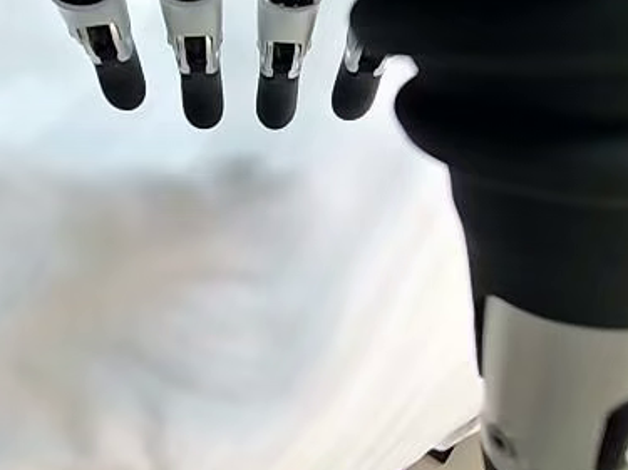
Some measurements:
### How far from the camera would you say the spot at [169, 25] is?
The estimated depth of the spot at [169, 25] from the camera is 14 cm.

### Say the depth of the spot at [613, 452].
From the viewpoint of this photo, the spot at [613, 452] is 7 cm away.

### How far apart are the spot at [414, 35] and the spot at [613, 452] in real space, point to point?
The direct distance between the spot at [414, 35] and the spot at [613, 452] works out to 6 cm.

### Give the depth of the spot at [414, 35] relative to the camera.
In camera coordinates, the spot at [414, 35] has a depth of 6 cm.

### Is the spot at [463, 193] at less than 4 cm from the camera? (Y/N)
N.

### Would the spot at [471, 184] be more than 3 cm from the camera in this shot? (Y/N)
Y.

